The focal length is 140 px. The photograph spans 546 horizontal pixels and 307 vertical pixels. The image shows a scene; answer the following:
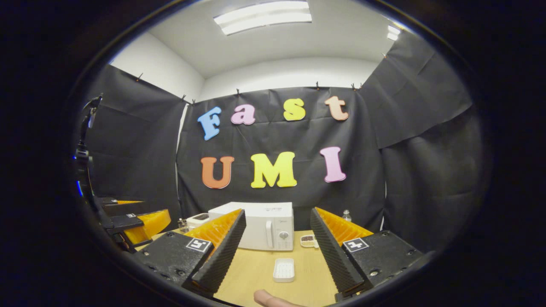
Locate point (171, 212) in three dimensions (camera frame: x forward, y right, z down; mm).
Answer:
(837, -890, 547)

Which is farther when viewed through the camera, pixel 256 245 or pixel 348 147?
pixel 348 147

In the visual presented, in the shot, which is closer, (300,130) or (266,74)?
(300,130)

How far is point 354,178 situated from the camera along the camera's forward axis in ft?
2.907

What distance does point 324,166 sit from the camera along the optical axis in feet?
3.158

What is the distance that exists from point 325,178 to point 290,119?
0.614m

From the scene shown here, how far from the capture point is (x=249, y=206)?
0.791m

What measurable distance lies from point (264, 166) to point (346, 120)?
2.638 feet

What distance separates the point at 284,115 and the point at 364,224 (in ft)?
4.075

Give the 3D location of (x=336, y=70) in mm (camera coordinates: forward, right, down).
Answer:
(1464, 918, -1425)

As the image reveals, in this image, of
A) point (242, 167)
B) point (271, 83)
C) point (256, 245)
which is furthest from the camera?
point (271, 83)

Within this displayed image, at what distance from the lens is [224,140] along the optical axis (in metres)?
1.098

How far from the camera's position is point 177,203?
892 millimetres

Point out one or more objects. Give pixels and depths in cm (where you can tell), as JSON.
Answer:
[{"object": "small dish", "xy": [307, 241], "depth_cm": 62.9}, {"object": "white rectangular tray", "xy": [284, 269]}, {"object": "white microwave", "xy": [259, 230], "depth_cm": 56.8}]

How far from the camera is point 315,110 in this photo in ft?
3.577

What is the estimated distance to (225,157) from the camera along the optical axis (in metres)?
1.070

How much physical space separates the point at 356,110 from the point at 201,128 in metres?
1.387

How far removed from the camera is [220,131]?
1.103 metres
